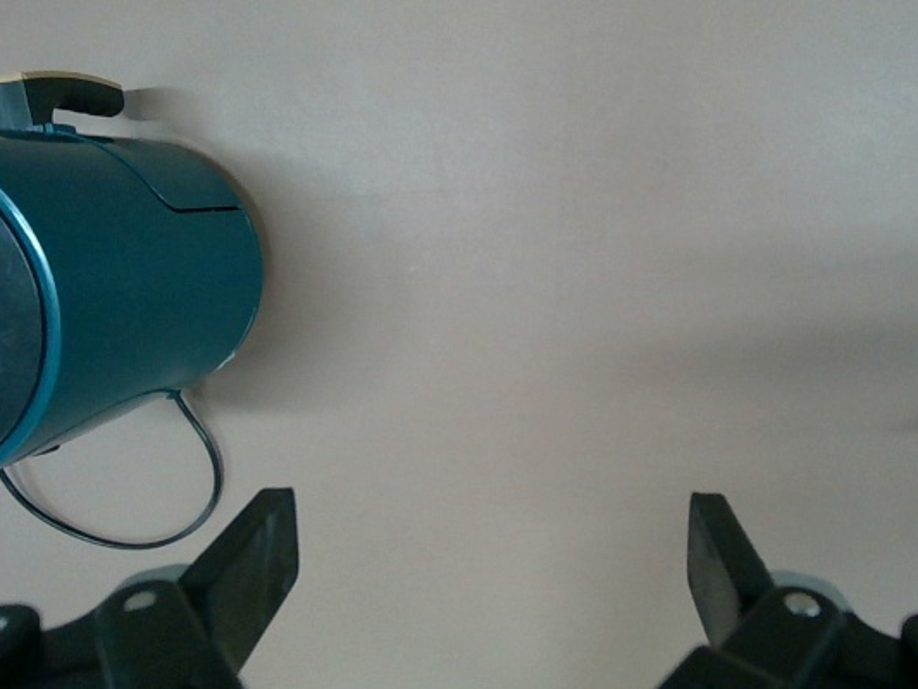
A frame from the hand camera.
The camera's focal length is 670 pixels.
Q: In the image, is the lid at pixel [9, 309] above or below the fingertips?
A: above
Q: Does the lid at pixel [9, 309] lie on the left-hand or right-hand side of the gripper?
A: left
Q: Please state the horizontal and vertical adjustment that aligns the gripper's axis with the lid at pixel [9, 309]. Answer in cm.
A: left by 28.1; up by 3.0
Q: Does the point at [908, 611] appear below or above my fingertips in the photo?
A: below
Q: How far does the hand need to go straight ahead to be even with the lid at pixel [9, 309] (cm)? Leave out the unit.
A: 20.6
